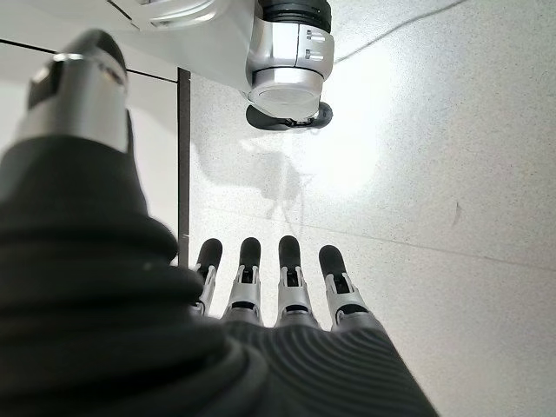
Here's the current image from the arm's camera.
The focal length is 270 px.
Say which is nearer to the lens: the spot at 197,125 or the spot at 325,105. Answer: The spot at 325,105.
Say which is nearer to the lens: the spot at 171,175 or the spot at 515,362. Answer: The spot at 171,175.
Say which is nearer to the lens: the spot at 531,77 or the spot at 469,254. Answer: The spot at 531,77.
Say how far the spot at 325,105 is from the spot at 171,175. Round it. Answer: Approximately 36 centimetres.
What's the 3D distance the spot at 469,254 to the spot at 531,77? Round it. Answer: Approximately 37 centimetres.
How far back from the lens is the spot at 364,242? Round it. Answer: Approximately 67 centimetres.
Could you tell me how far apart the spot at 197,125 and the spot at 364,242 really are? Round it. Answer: Approximately 50 centimetres.
